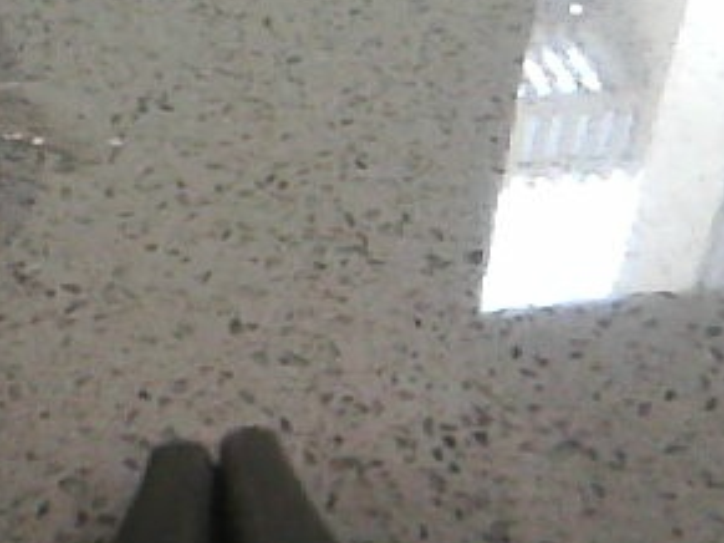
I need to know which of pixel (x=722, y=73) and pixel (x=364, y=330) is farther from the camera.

Pixel (x=722, y=73).

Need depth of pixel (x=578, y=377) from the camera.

~18.4 cm.

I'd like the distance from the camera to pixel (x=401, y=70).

~24.5 cm.

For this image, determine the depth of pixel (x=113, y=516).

~15.7 cm.

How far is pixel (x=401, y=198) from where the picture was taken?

~21.3 cm.

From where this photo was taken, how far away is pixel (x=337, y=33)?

~25.5 cm.

